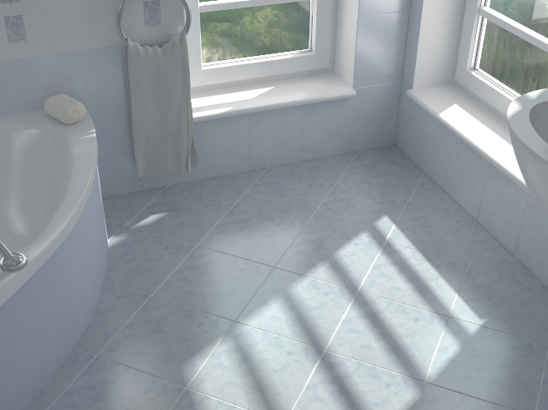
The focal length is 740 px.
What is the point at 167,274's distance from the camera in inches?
109

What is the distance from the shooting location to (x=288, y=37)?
334 centimetres

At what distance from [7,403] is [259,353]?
78cm

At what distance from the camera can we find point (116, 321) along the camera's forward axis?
8.35ft

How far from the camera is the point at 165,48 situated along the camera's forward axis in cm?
289

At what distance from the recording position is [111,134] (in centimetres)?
306

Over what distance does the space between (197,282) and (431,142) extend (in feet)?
4.17

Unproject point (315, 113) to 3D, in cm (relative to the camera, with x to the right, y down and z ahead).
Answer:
(19, -41, 337)

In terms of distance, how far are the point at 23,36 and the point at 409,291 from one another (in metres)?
1.69

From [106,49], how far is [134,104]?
9.3 inches

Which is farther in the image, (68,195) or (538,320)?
(538,320)

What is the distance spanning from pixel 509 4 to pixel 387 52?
58 centimetres

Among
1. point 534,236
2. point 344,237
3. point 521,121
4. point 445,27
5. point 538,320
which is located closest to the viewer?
point 521,121

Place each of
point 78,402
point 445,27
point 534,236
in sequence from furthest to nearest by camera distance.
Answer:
point 445,27 > point 534,236 > point 78,402

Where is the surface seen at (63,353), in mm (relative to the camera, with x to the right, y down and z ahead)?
(-674, 476, 2366)

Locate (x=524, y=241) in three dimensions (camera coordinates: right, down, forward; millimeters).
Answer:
(943, 139, 2797)

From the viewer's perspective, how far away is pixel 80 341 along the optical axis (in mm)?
2455

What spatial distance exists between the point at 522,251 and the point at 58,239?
1701 millimetres

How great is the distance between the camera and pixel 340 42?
3388 mm

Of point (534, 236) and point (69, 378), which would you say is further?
point (534, 236)

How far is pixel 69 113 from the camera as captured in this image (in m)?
2.75

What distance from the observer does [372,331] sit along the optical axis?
2.51m

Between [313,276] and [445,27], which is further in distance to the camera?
[445,27]
